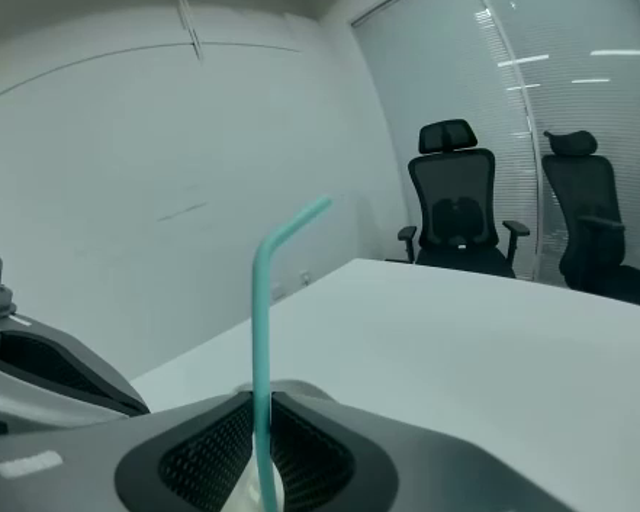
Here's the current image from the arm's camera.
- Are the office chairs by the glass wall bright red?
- No, the office chairs are black.
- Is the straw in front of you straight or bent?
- Bent near the top
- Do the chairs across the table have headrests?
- Yes, the chairs across the table have headrests.
- distance from pixel (x=180, y=428) to the teal straw seen at (x=263, y=343), in inches? Return JSON.
- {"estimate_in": 2.1}
- i need the depth for pixel (x=180, y=428)
Measure in inches. Return JSON.
- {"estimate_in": 2.0}
- Pixel (x=227, y=121) or the teal straw seen at (x=263, y=343): which one is farther away from the camera? Return JSON.
- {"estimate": "pixel (x=227, y=121)"}
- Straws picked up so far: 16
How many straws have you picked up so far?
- I have picked up 16 straws so far.
